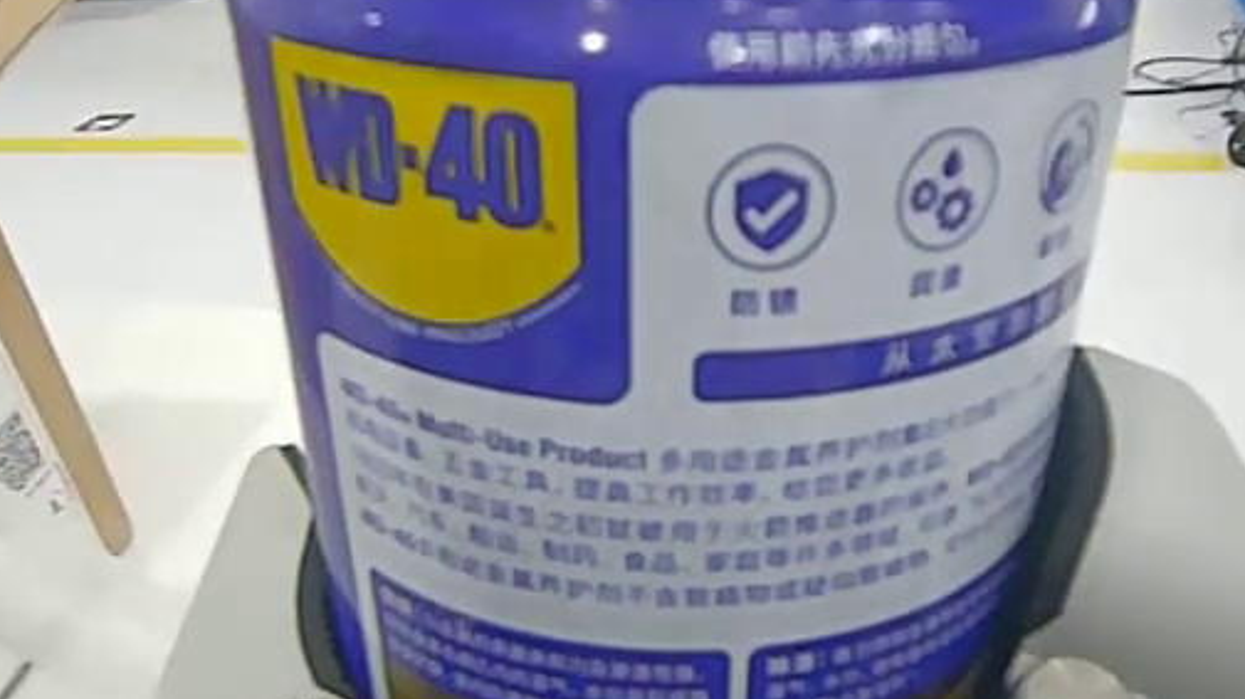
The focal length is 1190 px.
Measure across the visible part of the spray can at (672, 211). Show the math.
Real size ≈ 5.5 cm
Endpoints: (265, 211), (1100, 211)
Apparent size = 1100 - 265 = 835 px
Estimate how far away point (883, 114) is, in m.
0.07
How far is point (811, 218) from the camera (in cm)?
6.7
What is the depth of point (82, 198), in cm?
273.4
